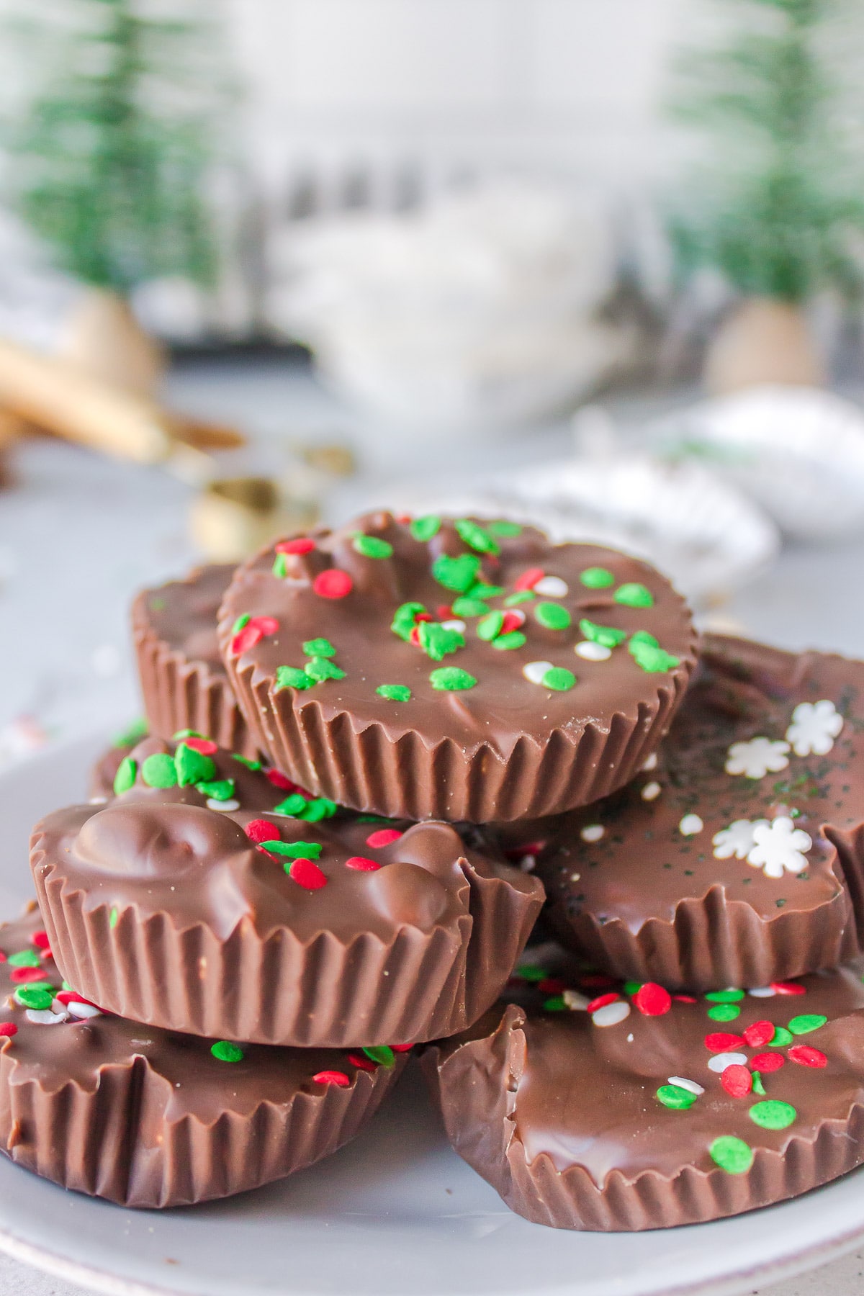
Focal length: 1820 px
> Not the pixel distance, the real one: how far is the surface at [826, 1084] from the chocolate candy cup @ [272, 910]?
approx. 75 millimeters
> Distance between the surface at [141, 948] and the surface at [615, 852] please
approx. 75 millimeters
> The surface at [141, 948] — depth?
approx. 229 millimeters
> what is distance of the chocolate candy cup @ [272, 910] to the camera
approx. 229 millimeters
> Does the surface at [162, 995] or the surface at [615, 852] sit farther from the camera?
the surface at [615, 852]
> what depth is the surface at [826, 1084] at
approx. 235 millimeters
